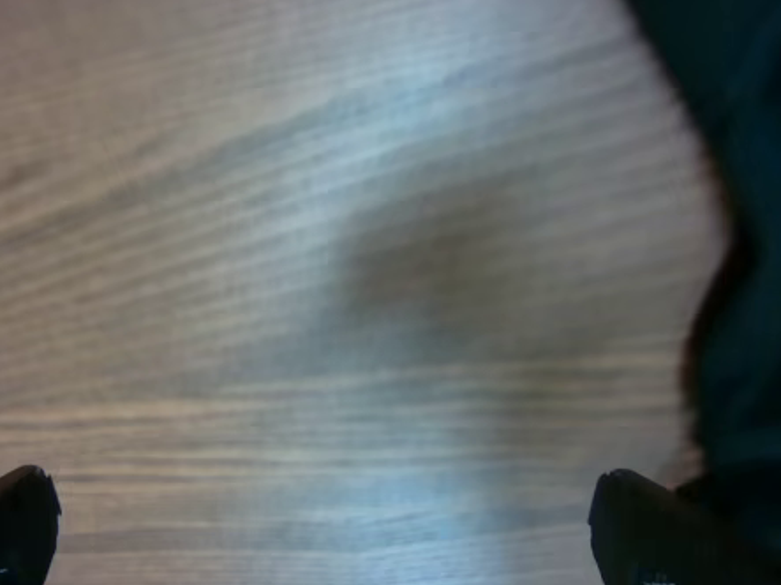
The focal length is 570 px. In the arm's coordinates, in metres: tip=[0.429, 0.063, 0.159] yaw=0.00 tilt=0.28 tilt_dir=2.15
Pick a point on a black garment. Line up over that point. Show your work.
Black garment: pixel (773, 43)
Where the gripper would land: (380, 300)
Offset right in the image ≈ 0.134 m
Offset up in the image ≈ 0.100 m
Image right, in the arm's axes = (cos(yaw), sin(yaw)) = (cos(0.00), sin(0.00)) = (1.000, 0.000)
Image up, in the arm's axes = (-sin(yaw), cos(yaw)) = (0.000, 1.000)
Move = offset right × image right + offset up × image up = 0.134 × (1.000, 0.000) + 0.100 × (0.000, 1.000) = (0.134, 0.100) m
Goal = tip + move = (0.429, 0.063) + (0.134, 0.100) = (0.563, 0.163) m
Length of the move = √(0.134² + 0.100²) = 0.167 m
Lined up before moving (within 0.02 m)? 0.167 ≥ 0.02, so no
